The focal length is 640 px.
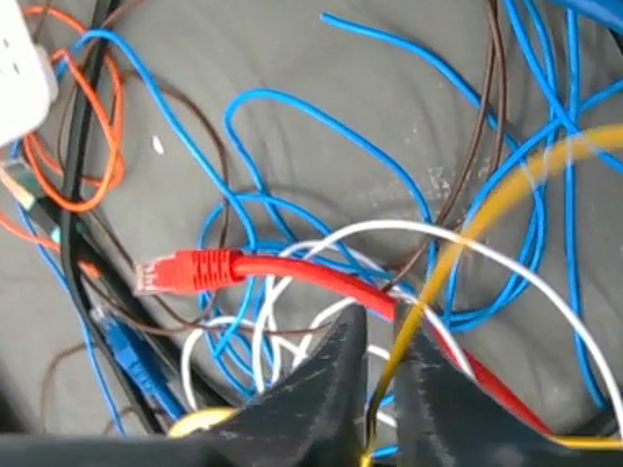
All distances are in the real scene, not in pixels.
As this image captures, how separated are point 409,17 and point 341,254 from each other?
7.2 centimetres

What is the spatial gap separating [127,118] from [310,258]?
93 millimetres

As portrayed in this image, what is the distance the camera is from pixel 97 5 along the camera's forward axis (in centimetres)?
22.6

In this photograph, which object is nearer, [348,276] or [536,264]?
[536,264]

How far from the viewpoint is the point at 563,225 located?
15.1cm

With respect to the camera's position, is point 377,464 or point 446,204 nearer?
point 377,464

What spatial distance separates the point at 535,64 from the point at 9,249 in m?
0.283

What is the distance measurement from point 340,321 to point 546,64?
7.3cm

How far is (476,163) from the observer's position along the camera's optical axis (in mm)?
160

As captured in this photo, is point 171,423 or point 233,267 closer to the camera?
point 233,267

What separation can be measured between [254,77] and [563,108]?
0.096 metres

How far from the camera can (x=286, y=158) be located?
201mm

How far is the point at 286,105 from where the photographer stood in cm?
19.4

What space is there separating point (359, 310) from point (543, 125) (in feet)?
0.201

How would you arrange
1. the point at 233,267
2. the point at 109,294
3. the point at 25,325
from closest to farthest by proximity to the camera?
the point at 233,267, the point at 109,294, the point at 25,325

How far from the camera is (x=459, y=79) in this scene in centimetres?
15.4

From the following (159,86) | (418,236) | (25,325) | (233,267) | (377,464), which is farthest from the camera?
(25,325)

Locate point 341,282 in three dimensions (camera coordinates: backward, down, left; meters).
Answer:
(-0.182, 0.014, -0.009)

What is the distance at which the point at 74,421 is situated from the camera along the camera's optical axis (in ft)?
1.175

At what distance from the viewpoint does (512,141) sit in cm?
15.1

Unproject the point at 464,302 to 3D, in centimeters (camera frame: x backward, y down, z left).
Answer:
(-17.6, 1.9, -4.3)

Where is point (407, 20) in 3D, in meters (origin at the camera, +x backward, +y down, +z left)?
(-0.159, -0.054, -0.024)

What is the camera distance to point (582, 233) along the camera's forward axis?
0.148 meters
